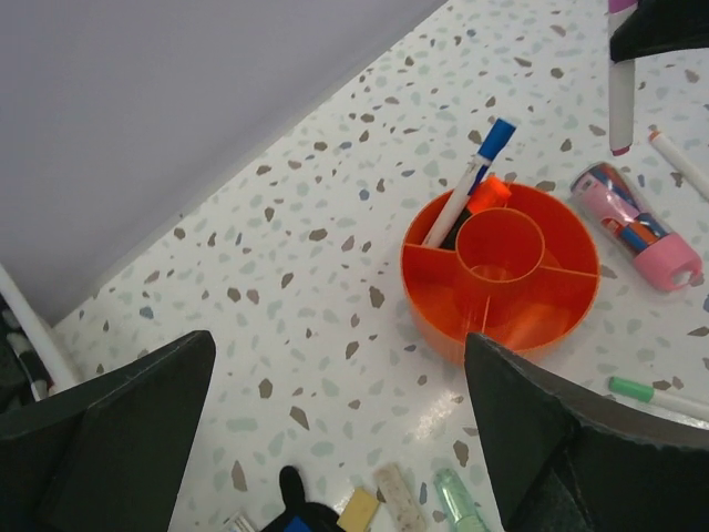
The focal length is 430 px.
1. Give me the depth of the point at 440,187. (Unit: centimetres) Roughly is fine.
48 centimetres
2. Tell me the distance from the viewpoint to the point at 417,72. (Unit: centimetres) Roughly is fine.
57 centimetres
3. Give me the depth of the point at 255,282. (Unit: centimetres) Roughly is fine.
47 centimetres
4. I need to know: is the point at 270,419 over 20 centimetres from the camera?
yes
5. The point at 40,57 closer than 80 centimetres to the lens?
yes
